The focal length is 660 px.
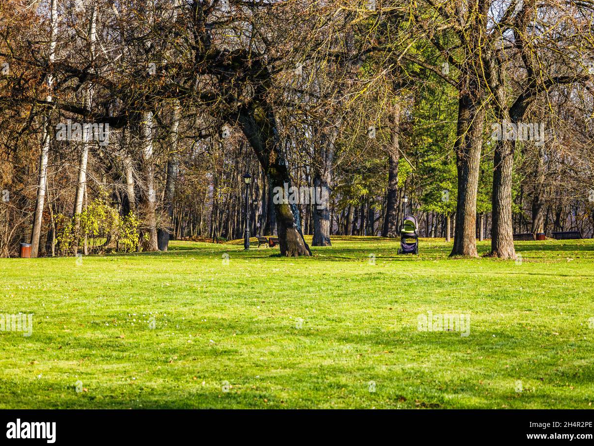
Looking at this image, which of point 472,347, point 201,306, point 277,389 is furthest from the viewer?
point 201,306

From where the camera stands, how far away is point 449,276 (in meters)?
18.0

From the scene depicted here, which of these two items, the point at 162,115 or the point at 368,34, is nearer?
the point at 368,34

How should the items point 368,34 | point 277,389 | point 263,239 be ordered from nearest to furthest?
point 277,389
point 368,34
point 263,239

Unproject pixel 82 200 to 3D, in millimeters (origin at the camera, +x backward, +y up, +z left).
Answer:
(-35098, 1201, 11321)

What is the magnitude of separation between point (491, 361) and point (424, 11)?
1547 centimetres

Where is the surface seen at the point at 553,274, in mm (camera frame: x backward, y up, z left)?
(-18373, -1429, -7116)

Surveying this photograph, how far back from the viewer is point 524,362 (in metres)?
8.73

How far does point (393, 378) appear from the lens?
784cm

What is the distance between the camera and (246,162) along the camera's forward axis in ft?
194

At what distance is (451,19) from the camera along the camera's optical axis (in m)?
18.7

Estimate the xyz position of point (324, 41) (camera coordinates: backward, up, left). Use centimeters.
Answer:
(-1802, 494, -74)

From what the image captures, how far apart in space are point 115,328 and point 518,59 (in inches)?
820

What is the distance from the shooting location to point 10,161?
2980 centimetres

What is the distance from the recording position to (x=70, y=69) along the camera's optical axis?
21.1 m

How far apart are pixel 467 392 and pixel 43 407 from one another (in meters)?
4.46

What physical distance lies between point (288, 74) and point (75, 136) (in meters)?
9.39

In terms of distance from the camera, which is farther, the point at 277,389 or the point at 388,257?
the point at 388,257

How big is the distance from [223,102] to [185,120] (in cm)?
322

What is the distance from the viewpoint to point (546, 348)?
9607 millimetres

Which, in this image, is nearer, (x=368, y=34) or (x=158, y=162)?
(x=368, y=34)

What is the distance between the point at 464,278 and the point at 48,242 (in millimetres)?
32378
